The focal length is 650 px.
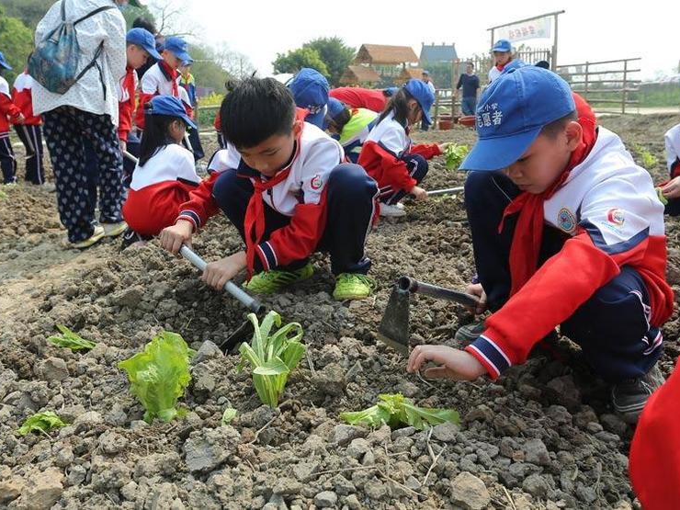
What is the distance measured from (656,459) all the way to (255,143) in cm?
194

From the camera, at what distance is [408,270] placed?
3379mm

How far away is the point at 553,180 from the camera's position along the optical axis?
2.06m

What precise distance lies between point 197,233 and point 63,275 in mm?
896

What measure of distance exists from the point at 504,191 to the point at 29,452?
1.83 metres

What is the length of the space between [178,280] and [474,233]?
1518 mm

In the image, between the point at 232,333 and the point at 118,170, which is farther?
the point at 118,170

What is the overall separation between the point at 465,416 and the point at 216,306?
1.44 metres

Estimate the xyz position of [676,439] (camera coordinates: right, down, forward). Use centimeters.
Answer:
(49, 27, 96)

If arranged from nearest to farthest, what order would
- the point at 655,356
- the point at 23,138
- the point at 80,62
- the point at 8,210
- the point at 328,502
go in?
1. the point at 328,502
2. the point at 655,356
3. the point at 80,62
4. the point at 8,210
5. the point at 23,138

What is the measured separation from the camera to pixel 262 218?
300 centimetres

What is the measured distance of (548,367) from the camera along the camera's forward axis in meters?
2.30

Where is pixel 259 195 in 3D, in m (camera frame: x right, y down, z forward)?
(-0.38, -0.28, 3.04)

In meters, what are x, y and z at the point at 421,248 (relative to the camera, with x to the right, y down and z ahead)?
(0.51, -0.04, 4.05)

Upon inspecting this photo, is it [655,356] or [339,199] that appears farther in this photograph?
[339,199]

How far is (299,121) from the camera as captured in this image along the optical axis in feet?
9.59

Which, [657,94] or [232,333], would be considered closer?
[232,333]

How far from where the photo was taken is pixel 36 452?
80.2 inches

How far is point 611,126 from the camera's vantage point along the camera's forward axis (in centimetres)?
1579

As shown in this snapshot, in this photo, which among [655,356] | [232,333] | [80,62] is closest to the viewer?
[655,356]

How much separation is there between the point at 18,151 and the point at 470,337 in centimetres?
1292

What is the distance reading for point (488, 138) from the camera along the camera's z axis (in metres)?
1.99

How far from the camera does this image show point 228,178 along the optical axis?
10.8 ft
